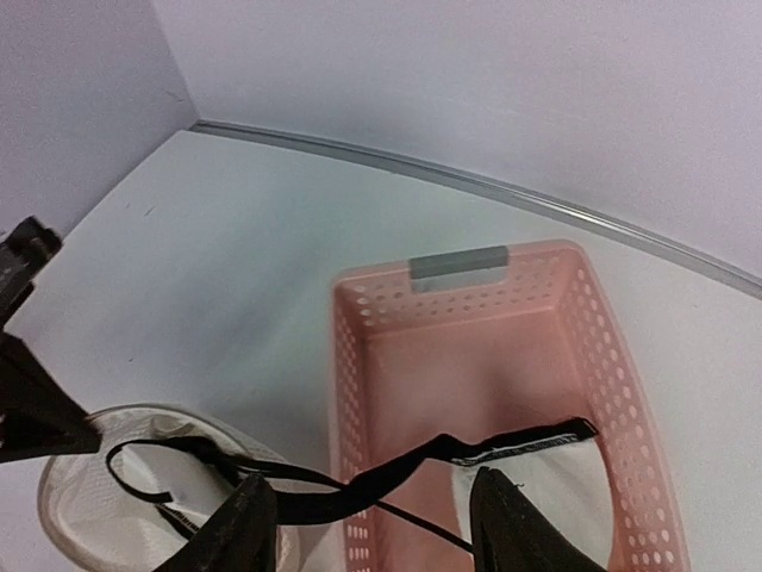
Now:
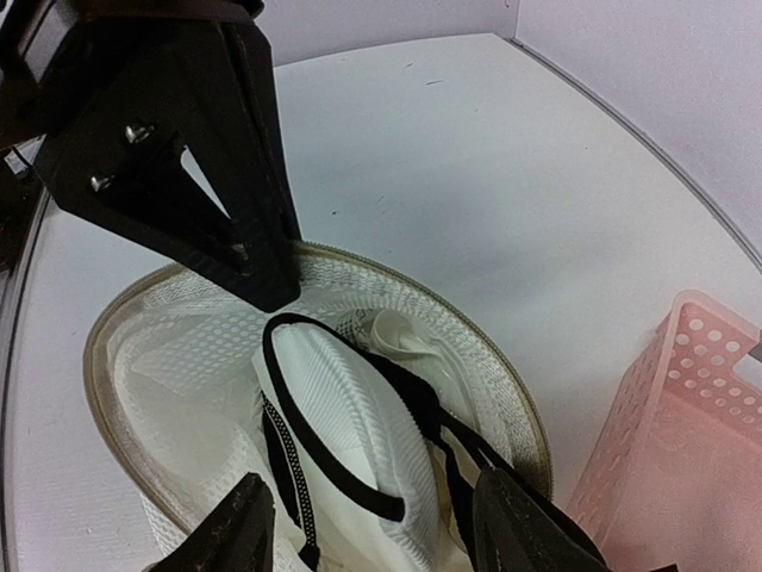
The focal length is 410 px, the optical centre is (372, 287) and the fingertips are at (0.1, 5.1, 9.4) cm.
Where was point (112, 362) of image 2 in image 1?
[58, 524]
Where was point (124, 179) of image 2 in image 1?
[7, 434]
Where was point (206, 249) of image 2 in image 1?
[56, 443]
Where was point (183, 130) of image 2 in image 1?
[18, 406]
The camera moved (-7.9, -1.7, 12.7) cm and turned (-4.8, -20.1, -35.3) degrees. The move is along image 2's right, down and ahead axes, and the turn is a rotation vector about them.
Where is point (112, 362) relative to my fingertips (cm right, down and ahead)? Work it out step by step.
Match in image 1: (58, 524)
Lens distortion: too large to triangulate
Depth ≈ 13.4 cm
Right of the camera ≈ -10.0 cm
Down from the camera ≈ 2.9 cm
Offset = (right, down, depth) - fingertips = (-10.0, 2.9, 13.4) - (0.1, 5.1, 9.4) = (-10.1, -2.2, 4.0) cm
Would the fingertips close on that exact spot? no
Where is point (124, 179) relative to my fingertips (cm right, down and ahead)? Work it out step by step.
Match in image 1: (7, 434)
Lens distortion: too large to triangulate
Depth ≈ 9.8 cm
Right of the camera ≈ -7.0 cm
Down from the camera ≈ -3.0 cm
Offset = (right, down, depth) - fingertips = (-7.0, -3.0, 9.8) - (0.1, 5.1, 9.4) = (-7.1, -8.1, 0.4) cm
Would the fingertips close on that exact spot? no
